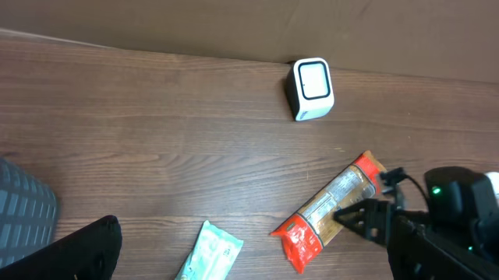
do i go right to grab the grey ribbed bin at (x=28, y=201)?
a: Yes
b: No
-> b: No
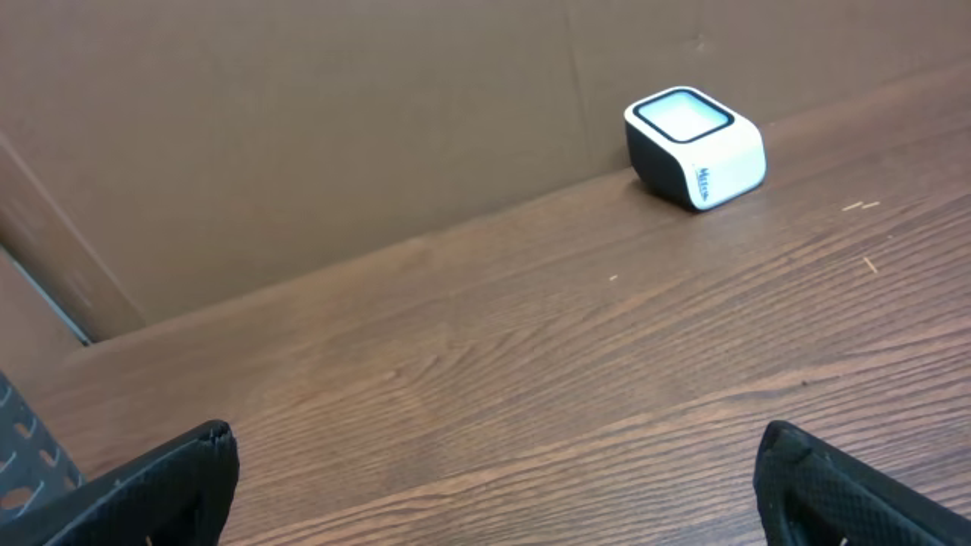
do i go right to grab the grey basket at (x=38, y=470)?
a: Yes
b: No
-> b: No
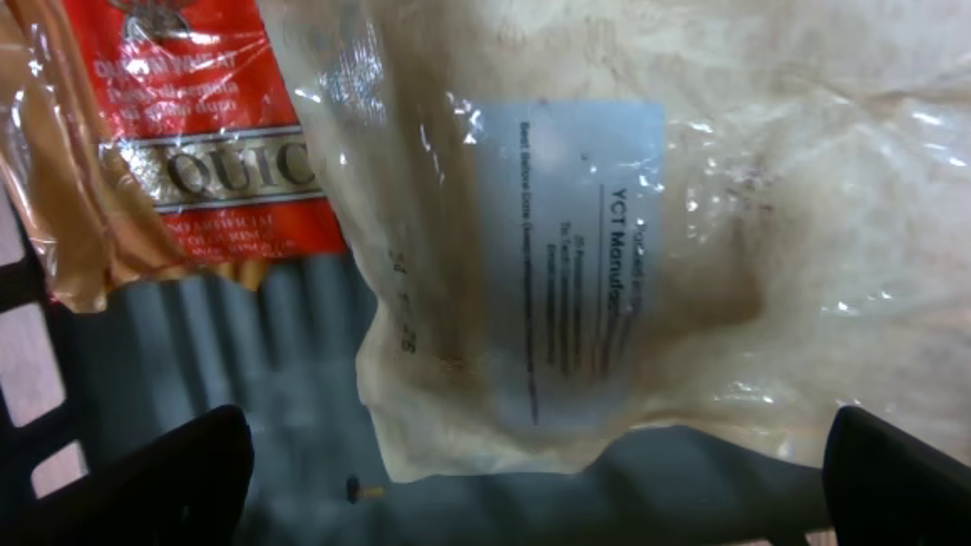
do i go right to grab the packet at (x=153, y=151)?
a: No
b: Yes
-> a: No
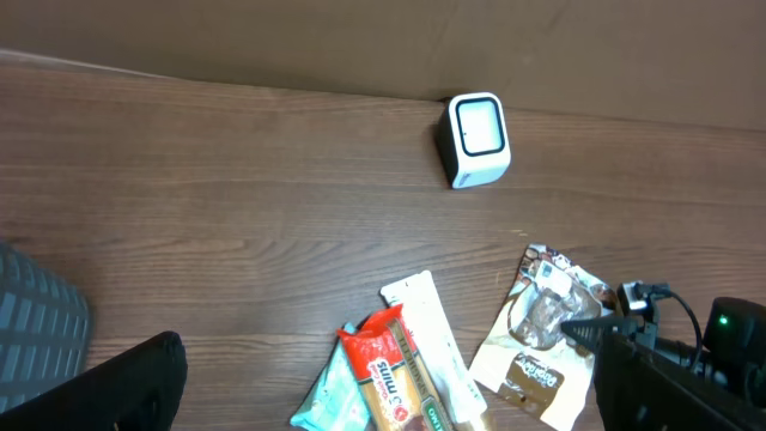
do i go right to grab the grey ribbed bin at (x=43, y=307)?
a: No
b: Yes
-> a: No
